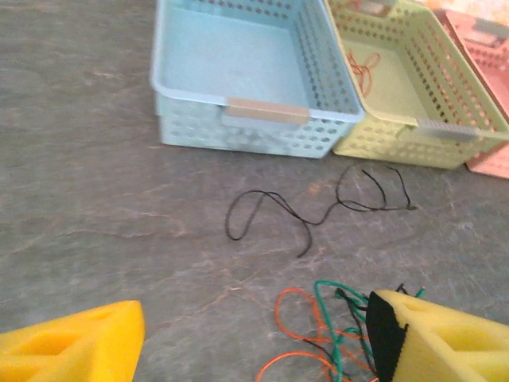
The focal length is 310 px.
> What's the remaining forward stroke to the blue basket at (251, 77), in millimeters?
383 mm
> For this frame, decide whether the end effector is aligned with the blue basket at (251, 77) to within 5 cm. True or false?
true
